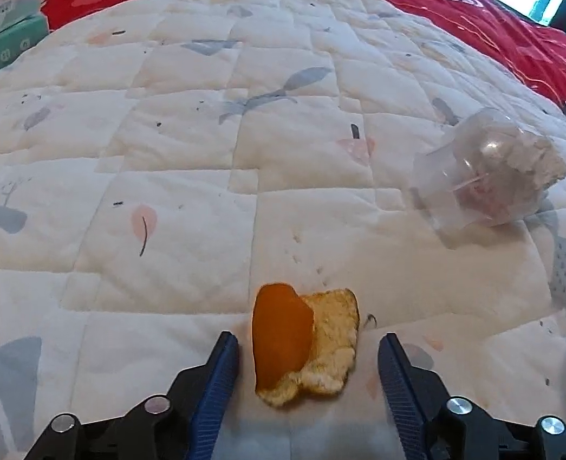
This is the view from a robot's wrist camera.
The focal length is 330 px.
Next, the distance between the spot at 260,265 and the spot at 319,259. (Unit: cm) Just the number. 2.6
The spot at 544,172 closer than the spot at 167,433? no
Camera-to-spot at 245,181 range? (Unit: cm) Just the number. 16.7
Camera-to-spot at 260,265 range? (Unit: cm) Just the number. 13.9
